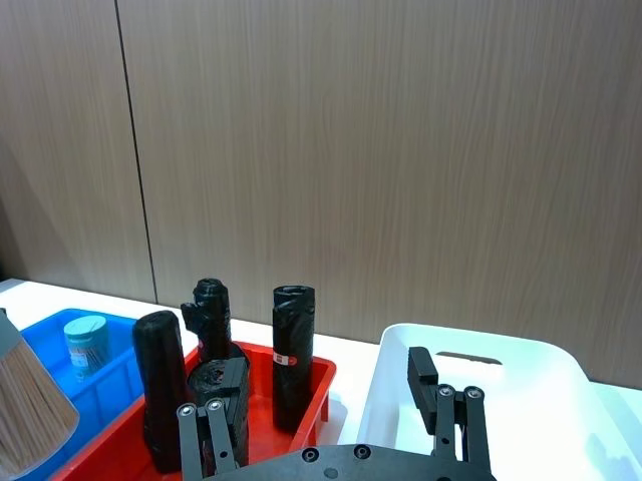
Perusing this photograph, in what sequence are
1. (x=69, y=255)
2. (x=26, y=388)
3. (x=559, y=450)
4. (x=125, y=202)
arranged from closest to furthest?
(x=26, y=388) < (x=559, y=450) < (x=125, y=202) < (x=69, y=255)

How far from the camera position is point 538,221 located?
0.50m

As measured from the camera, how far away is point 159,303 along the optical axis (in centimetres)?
74.9

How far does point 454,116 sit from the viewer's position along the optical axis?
1.603 ft

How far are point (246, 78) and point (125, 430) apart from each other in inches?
18.22

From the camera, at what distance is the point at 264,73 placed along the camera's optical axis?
55.3 cm

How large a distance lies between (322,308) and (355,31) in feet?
1.34

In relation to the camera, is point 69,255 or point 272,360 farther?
point 69,255

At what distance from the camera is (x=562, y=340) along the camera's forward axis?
1.780ft

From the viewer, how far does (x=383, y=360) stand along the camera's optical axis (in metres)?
0.43

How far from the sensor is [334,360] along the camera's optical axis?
0.60 meters

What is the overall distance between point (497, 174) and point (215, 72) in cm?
41.8

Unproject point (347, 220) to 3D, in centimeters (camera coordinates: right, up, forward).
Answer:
(4.2, 3.0, 58.4)

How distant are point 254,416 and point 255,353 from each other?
0.07 metres

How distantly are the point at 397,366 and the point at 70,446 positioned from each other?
0.36m

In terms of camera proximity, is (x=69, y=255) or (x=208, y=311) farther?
(x=69, y=255)

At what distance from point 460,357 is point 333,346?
0.660 ft

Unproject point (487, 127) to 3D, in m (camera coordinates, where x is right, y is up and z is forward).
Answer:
(0.205, 0.139, 0.480)

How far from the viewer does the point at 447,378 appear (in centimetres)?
46.7

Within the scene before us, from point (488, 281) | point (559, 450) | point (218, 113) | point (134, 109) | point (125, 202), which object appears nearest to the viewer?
point (559, 450)

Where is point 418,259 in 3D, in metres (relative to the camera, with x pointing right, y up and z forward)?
(0.143, -0.026, 0.569)

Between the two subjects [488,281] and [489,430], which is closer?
[489,430]

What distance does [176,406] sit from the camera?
382mm
